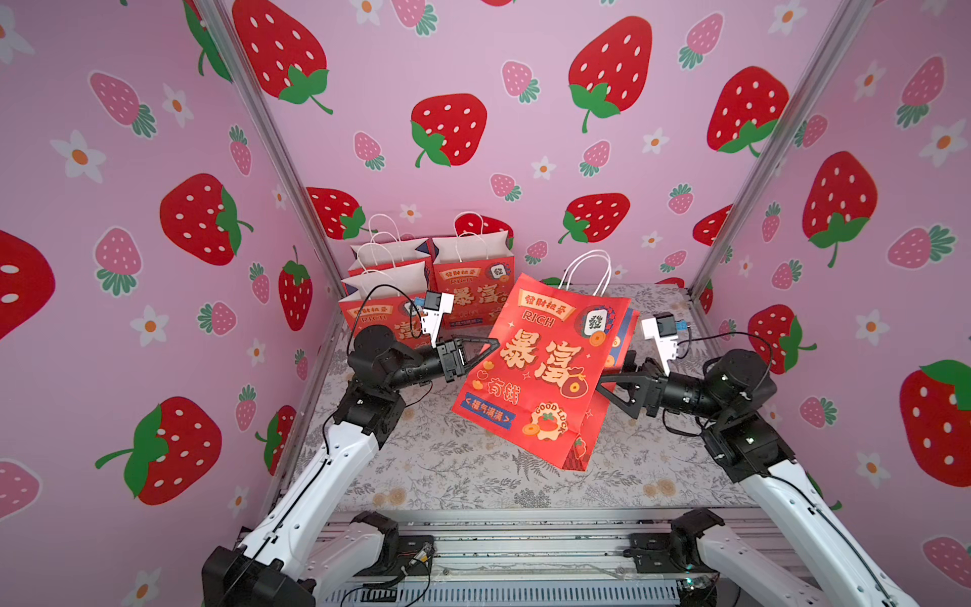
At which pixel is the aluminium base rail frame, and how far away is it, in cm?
(548, 558), 76.5 cm
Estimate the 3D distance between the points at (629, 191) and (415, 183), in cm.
58.5
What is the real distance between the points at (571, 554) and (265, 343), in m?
0.827
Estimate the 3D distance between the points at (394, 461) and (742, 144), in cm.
115.1
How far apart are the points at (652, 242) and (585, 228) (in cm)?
21.8
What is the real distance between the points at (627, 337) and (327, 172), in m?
0.877
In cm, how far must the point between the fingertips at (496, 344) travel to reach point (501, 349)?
1.3
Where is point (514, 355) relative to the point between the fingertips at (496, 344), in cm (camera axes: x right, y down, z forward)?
3.0, 1.9, -1.6
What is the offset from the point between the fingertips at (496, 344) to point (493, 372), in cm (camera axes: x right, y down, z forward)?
-0.4, 4.6, -1.7
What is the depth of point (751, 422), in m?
0.523
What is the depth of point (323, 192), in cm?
101.1
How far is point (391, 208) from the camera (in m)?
1.048
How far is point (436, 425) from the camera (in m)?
0.939
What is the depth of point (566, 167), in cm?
95.8
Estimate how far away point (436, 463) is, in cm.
87.9
